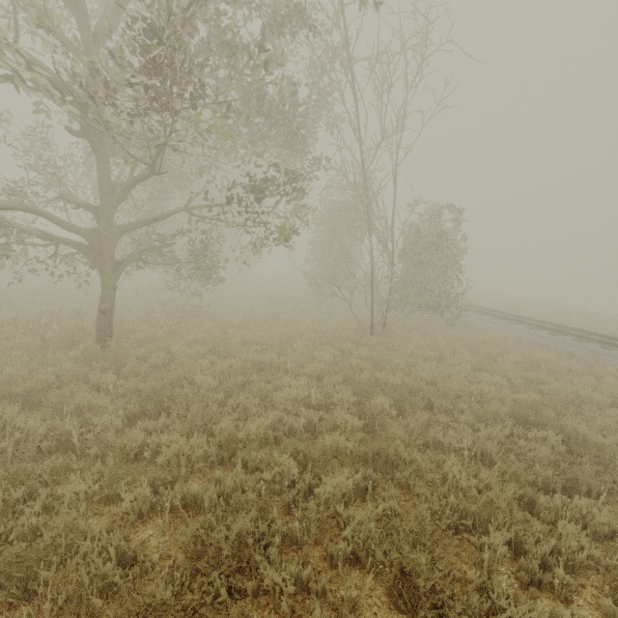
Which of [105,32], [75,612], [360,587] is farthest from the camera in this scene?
[105,32]

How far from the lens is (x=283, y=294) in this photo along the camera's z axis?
2034 centimetres

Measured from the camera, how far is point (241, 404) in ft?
18.7

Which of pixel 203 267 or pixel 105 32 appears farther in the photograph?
pixel 203 267

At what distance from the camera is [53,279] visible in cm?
1789

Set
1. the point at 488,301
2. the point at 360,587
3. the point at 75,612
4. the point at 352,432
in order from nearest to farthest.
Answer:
1. the point at 75,612
2. the point at 360,587
3. the point at 352,432
4. the point at 488,301

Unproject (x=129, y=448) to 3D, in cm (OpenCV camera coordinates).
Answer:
(-266, 207, 459)

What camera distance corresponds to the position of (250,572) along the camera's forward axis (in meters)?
3.28

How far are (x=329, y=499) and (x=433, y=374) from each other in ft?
17.0

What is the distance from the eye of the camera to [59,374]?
22.3ft

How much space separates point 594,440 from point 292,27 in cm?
1010

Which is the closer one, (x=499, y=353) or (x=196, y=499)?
(x=196, y=499)

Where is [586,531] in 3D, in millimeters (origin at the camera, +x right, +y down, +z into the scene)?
(3503, 2808, 3898)

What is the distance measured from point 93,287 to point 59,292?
1501 mm

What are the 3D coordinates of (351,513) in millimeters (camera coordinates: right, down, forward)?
(482, 2343, 3545)

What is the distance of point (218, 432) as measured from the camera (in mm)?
5156

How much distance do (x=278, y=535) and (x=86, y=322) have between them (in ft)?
31.3

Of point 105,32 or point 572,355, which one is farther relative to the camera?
point 572,355

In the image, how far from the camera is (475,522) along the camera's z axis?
386cm

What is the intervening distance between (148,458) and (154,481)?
1.69 feet

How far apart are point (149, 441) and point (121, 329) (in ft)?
21.7

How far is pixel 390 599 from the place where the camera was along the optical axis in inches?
113

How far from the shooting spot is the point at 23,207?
22.5 ft
